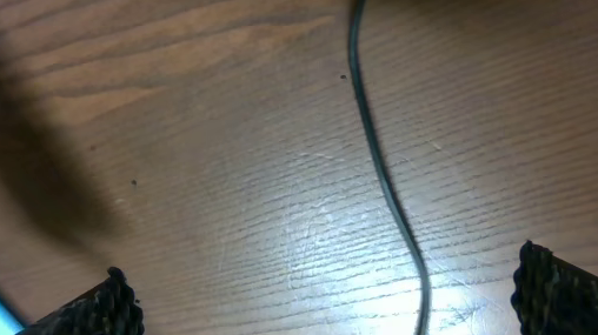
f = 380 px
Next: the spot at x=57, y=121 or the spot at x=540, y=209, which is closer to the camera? The spot at x=540, y=209 is in front.
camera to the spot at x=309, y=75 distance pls I'd estimate 20.2 cm.
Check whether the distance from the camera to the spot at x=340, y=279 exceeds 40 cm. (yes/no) No.
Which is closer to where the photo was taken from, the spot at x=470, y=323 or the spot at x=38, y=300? Going with the spot at x=470, y=323.
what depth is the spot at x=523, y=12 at Roughly 17.7 cm.
